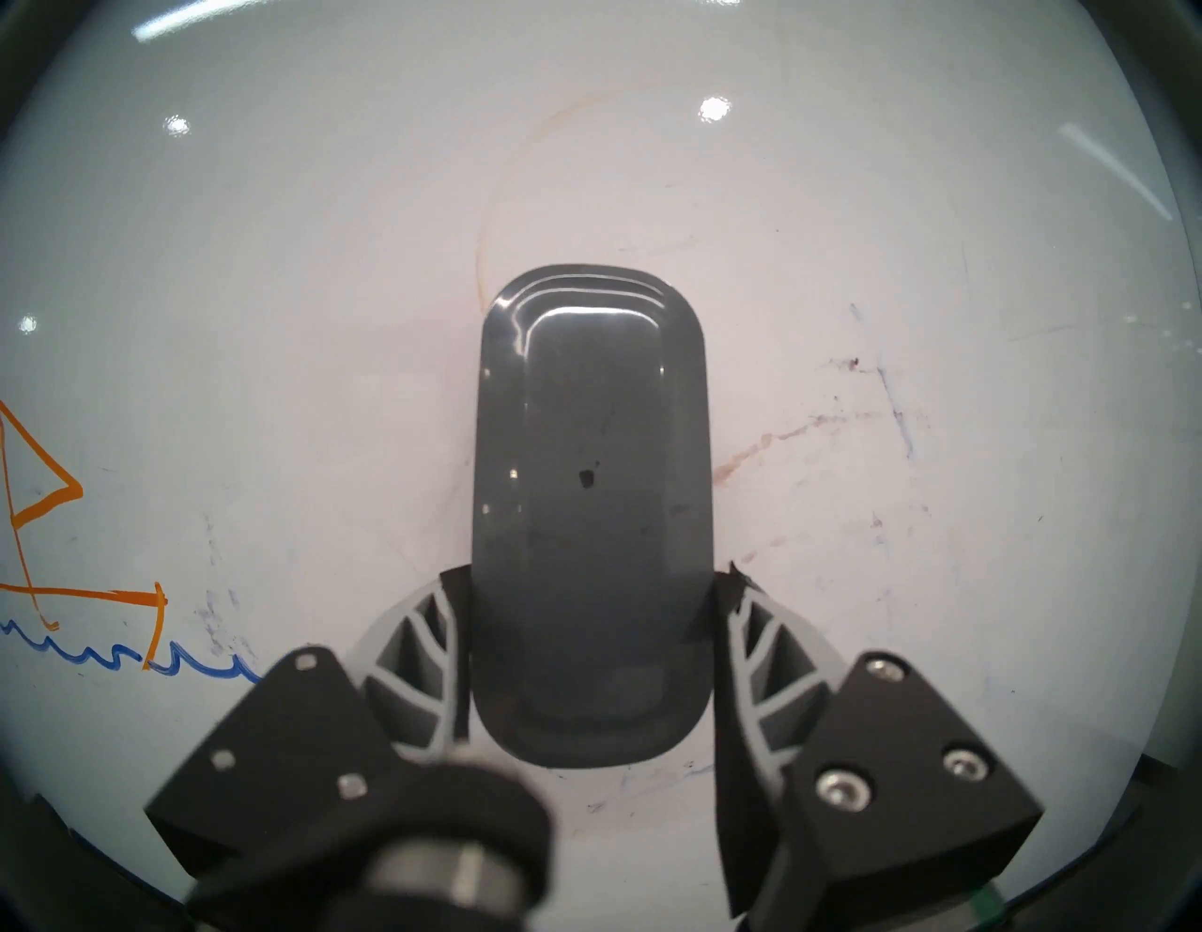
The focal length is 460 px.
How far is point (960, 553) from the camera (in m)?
0.194
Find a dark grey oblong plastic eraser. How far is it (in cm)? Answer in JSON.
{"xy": [594, 500], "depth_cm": 10.9}
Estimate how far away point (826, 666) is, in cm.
7.7
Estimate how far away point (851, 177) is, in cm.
17.2
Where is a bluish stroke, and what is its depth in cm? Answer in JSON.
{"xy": [235, 668], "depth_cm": 14.2}
